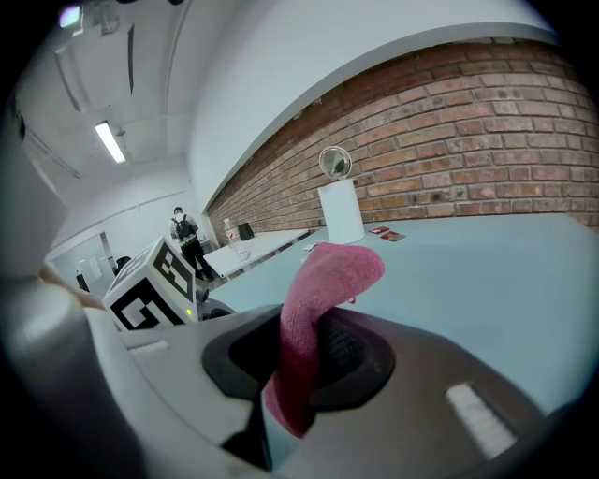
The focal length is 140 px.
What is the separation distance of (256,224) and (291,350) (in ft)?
4.807

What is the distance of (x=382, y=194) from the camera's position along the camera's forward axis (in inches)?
22.02

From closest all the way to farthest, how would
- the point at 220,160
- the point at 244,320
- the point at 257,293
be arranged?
the point at 244,320, the point at 257,293, the point at 220,160

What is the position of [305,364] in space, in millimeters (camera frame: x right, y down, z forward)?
(2, 84, 72)

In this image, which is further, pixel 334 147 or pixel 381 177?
pixel 381 177

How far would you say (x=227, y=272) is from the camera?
0.562 meters

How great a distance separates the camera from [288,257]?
1.689 feet

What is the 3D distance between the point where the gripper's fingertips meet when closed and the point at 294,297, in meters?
0.027

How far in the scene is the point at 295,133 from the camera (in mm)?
740

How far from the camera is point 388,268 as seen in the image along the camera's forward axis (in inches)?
10.76

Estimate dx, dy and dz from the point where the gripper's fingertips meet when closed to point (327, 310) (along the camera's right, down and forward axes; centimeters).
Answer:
(2.3, -0.6, -2.6)

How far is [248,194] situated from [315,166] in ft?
2.904

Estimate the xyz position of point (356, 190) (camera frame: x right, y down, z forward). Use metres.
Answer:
(0.261, -0.215, 0.636)

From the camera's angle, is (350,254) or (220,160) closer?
(350,254)

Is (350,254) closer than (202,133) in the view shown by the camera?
Yes

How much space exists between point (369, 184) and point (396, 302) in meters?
0.545

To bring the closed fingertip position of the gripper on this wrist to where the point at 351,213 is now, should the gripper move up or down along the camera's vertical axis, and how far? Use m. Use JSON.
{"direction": "up", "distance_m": 0.126}

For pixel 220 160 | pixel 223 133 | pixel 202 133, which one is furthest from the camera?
pixel 202 133

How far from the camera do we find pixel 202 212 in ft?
9.668

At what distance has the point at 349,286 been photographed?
0.275ft

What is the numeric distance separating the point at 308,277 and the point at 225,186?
6.903 ft

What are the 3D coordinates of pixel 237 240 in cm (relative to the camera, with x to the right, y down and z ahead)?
(-38.2, 3.4, 79.2)

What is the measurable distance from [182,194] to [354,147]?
3909 mm

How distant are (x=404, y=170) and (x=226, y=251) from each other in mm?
1215

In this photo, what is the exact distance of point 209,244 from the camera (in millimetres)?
3104

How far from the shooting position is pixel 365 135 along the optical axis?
0.507 metres

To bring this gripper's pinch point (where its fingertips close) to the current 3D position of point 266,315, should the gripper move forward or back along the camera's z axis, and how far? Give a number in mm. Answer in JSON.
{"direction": "back", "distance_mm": 31}
